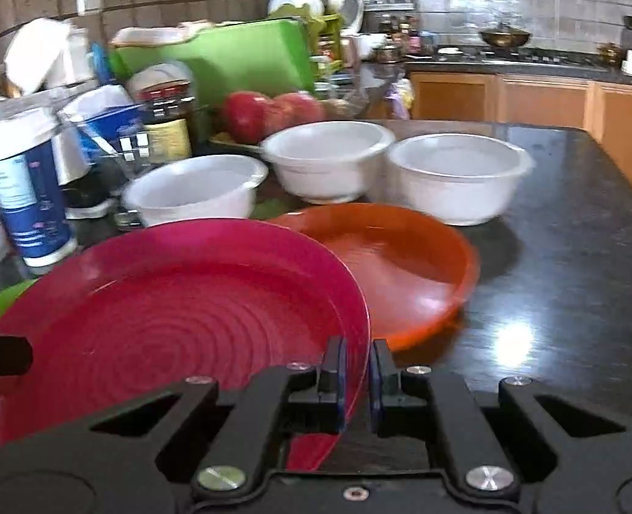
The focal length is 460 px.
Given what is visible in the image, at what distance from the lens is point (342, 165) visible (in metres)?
0.426

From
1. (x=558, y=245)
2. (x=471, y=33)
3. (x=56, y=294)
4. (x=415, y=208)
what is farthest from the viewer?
(x=471, y=33)

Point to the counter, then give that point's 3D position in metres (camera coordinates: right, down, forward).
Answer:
(580, 276), at (0.209, 0.017, 0.320)

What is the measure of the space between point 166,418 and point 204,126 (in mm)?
729

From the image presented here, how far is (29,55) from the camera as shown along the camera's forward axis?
1.731ft

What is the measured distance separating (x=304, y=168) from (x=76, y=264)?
25.6 cm

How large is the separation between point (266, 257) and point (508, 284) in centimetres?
20.1

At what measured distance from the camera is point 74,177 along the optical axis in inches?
19.78

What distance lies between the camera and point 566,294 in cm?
30.4

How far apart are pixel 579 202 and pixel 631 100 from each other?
2.482 meters

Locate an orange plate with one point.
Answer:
[396,264]

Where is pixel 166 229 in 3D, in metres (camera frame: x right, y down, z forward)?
(-0.079, -0.014, 0.230)

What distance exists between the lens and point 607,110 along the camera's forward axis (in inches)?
87.72

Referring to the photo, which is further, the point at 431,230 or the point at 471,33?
the point at 471,33

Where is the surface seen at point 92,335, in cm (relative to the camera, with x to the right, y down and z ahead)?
(-10.7, 3.8, 19.8)

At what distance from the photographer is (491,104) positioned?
246.6 cm

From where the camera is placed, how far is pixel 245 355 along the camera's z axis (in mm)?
179

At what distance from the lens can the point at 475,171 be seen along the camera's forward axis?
44.6 cm

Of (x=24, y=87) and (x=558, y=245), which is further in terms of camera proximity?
(x=24, y=87)
